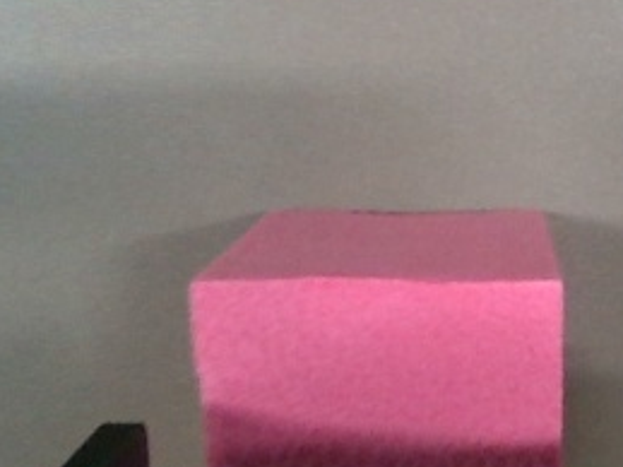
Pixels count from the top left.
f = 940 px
**the depth at the spot at (600, 460)?
a: 638 mm b: 441 mm c: 305 mm d: 211 mm**
d: 211 mm

**Which of these is closer to the viewer: the spot at (499, 311) or the spot at (87, 27)?
a: the spot at (499, 311) b: the spot at (87, 27)**
a: the spot at (499, 311)

**How much distance separates the camera from the spot at (191, 85)?
a: 123 mm b: 72 mm c: 209 mm**
c: 209 mm

**between the spot at (37, 427) and the spot at (609, 256) which is further from camera
a: the spot at (609, 256) b: the spot at (37, 427)**
b: the spot at (37, 427)

**How far away does the spot at (304, 145) sit from the point where this was shot?
a: 397 mm b: 760 mm c: 207 mm**
c: 207 mm

**How much is the distance from the spot at (37, 427) to the spot at (600, 460)?
a: 30 mm b: 129 mm c: 62 mm**
b: 129 mm

**The spot at (191, 85) and the spot at (499, 311): distance?
a: 186 mm b: 361 mm c: 49 mm d: 96 mm**
d: 96 mm

